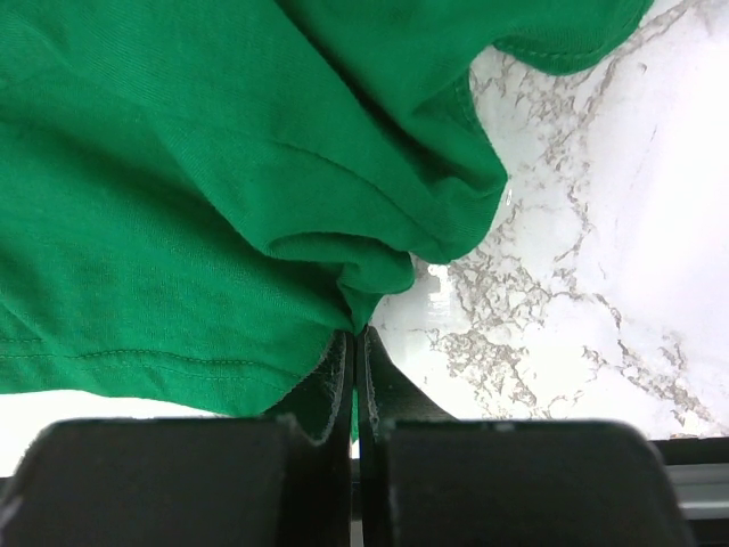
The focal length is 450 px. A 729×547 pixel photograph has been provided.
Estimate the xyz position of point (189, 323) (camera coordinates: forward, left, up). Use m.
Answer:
(0.147, 0.057, -0.016)

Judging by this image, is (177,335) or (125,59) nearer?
(125,59)

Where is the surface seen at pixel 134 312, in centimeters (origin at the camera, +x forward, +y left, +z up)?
(14.6, 7.5, -1.3)

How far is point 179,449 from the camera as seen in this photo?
33 mm

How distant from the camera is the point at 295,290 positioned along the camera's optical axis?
0.445 ft

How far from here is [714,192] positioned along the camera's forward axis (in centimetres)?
13.1

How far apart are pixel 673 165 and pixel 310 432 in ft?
0.42

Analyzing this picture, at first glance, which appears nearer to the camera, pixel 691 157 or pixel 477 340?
pixel 691 157

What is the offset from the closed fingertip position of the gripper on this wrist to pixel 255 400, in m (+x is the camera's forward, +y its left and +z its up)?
(0.006, 0.035, -0.023)

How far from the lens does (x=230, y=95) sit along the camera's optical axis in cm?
11.0

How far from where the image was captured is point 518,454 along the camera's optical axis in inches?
1.27

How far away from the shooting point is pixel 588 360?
15.9 cm

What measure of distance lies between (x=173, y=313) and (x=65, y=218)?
0.04m

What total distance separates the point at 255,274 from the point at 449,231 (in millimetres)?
58

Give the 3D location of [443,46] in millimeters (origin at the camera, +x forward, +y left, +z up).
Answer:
(107, -20, 55)

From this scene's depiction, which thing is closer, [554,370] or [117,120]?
[117,120]

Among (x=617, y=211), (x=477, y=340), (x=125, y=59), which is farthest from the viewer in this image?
(x=477, y=340)

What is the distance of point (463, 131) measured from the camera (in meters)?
0.12

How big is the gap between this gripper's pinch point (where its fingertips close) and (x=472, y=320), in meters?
0.04

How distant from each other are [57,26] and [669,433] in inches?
9.52

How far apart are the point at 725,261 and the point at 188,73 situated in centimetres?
16.9

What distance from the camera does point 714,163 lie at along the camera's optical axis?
0.13 meters

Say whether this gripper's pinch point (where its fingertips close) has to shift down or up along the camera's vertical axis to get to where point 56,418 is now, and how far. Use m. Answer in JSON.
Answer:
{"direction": "down", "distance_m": 0.036}

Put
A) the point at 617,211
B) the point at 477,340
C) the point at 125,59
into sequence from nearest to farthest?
the point at 125,59 → the point at 617,211 → the point at 477,340

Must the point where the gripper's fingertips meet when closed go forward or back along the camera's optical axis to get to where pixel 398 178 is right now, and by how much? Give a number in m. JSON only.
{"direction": "back", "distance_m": 0.030}

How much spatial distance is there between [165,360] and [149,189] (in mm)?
60

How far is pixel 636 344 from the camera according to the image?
0.16 meters
